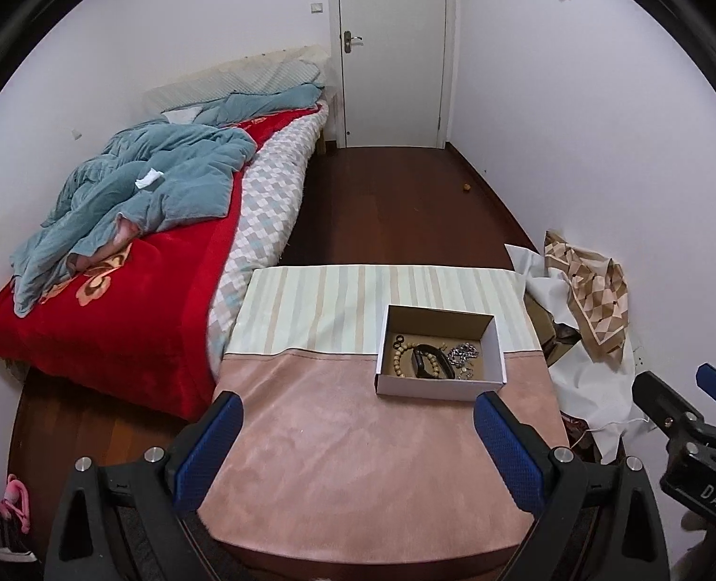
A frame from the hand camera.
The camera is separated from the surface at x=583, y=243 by 87.1 centimeters.
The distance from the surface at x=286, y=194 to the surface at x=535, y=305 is 89.3 centimeters.
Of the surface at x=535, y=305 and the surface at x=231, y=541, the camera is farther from the surface at x=535, y=305.
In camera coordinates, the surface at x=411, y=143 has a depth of 228.6 centimeters.
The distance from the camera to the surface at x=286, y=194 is 83.2 centimeters.
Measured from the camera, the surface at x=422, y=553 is 25.2 centimeters away.
